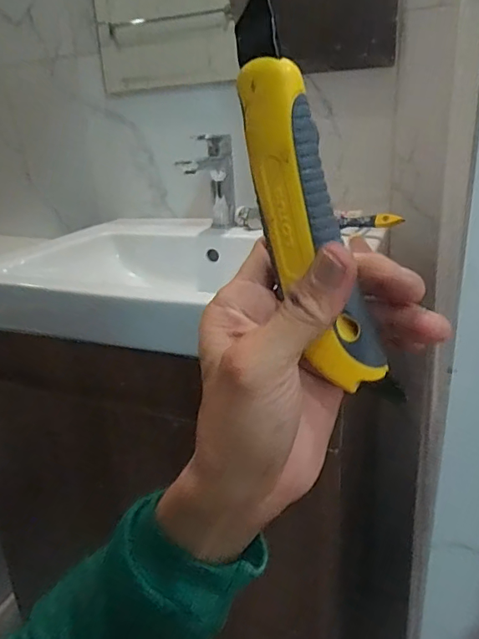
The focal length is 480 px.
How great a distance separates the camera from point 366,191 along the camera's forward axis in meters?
0.815

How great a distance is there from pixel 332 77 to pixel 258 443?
710 mm

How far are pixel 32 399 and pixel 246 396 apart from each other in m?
0.731

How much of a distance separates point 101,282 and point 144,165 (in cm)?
28.7

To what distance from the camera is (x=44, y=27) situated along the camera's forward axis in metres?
0.943

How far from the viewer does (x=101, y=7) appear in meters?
2.097

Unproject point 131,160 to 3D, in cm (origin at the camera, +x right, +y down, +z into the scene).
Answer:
(-21.6, -31.9, 94.3)

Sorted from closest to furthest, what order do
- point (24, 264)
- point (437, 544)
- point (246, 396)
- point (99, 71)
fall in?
point (246, 396) < point (437, 544) < point (24, 264) < point (99, 71)

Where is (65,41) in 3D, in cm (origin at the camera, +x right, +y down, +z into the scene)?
(-35.9, -57.3, 95.8)

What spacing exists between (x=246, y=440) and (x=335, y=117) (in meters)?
0.698

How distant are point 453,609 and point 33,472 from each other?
2.532ft

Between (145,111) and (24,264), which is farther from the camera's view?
(145,111)

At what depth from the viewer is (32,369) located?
781 millimetres

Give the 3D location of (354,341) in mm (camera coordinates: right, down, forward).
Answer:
(48, 9, 202)

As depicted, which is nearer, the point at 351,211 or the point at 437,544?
the point at 437,544

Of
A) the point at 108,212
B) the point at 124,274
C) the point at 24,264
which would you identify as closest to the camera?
the point at 24,264

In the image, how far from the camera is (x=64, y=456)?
903mm

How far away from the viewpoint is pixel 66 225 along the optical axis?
3.802 ft

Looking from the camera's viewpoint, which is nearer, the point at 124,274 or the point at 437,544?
the point at 437,544

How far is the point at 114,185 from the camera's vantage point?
1.029 metres

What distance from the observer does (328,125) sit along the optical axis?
76.4 cm

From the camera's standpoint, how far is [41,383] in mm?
809

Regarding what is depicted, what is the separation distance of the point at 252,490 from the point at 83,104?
39.33 inches
